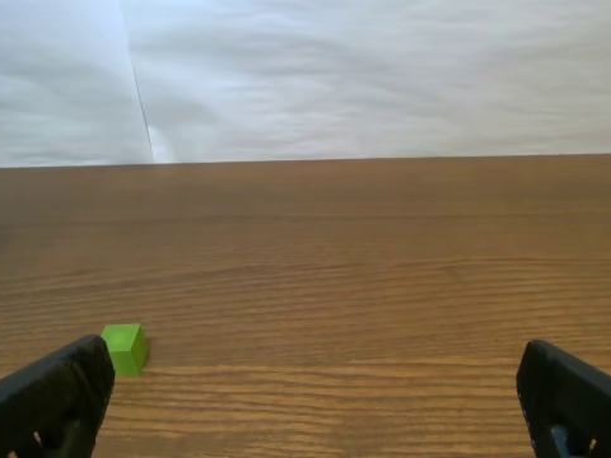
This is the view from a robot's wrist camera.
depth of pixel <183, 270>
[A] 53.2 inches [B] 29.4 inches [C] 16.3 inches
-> C
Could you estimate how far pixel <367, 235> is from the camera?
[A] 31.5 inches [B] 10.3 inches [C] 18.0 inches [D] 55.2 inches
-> C
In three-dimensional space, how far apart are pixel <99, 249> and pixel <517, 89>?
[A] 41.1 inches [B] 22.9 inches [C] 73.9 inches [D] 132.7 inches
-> B
